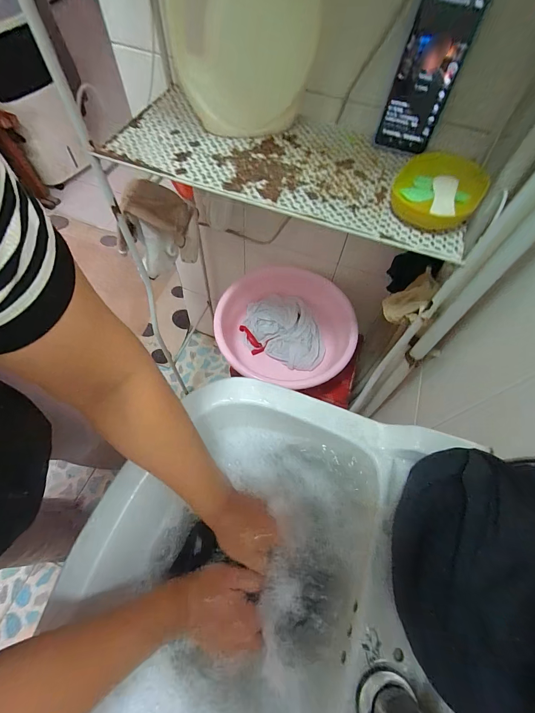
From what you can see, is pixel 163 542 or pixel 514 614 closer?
pixel 514 614

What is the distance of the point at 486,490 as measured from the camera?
26.4 centimetres

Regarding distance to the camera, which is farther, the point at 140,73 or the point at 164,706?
the point at 140,73

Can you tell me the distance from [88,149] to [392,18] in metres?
0.524

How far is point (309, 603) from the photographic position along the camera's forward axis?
333 millimetres

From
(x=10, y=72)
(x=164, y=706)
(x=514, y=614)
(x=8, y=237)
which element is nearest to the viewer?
(x=8, y=237)

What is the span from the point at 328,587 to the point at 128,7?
0.984m

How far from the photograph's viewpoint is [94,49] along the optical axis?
653mm

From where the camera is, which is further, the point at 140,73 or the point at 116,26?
the point at 140,73

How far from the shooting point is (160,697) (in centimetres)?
30.9

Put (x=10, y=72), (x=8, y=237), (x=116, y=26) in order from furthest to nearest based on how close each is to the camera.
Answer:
(x=116, y=26) → (x=10, y=72) → (x=8, y=237)

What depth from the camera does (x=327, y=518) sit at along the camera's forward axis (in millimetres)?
375

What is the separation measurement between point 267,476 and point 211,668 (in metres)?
0.195

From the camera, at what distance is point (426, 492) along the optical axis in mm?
301

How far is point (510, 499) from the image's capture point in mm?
253

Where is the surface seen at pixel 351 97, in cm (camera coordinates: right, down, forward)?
(16.4, -50.4, 60.9)

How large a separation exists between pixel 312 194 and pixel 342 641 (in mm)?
538

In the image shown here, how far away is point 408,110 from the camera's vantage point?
507 millimetres

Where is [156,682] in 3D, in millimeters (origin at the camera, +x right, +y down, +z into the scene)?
(-112, 327, 314)

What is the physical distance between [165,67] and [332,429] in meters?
0.809

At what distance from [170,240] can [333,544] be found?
2.006 feet

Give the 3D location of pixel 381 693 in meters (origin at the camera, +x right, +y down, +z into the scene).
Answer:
(0.103, 0.305, 0.283)

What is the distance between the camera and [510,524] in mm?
245
